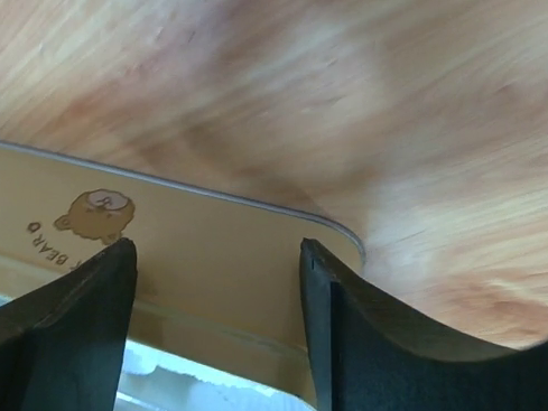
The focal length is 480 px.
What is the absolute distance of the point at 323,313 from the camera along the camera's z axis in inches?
4.32

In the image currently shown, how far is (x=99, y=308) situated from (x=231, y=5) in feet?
0.247

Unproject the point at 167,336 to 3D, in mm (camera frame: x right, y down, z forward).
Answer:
(-32, 39, 143)

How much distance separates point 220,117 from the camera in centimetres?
13.9

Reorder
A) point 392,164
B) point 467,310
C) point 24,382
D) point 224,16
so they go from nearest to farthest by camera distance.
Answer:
1. point 24,382
2. point 224,16
3. point 392,164
4. point 467,310

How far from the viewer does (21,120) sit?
17.0 centimetres

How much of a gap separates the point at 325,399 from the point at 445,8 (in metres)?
0.086

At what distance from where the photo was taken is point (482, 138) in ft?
0.393

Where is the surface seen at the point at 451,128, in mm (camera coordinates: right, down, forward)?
(43, -19, 120)

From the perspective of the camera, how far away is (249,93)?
0.422 ft

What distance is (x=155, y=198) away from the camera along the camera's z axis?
0.556 ft

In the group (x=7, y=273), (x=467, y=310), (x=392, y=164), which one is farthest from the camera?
(x=467, y=310)

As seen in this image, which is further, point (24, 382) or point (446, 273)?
point (446, 273)

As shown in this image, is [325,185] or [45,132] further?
[45,132]

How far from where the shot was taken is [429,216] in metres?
0.149

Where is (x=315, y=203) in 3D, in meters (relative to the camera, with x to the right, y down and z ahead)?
(0.013, -0.001, 0.160)

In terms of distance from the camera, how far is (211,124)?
143mm

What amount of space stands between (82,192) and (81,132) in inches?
0.87

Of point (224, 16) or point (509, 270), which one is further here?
point (509, 270)

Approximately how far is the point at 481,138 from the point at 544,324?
0.094 m

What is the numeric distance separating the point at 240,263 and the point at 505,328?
0.348 feet

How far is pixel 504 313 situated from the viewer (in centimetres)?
18.0

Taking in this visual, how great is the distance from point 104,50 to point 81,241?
6.6cm
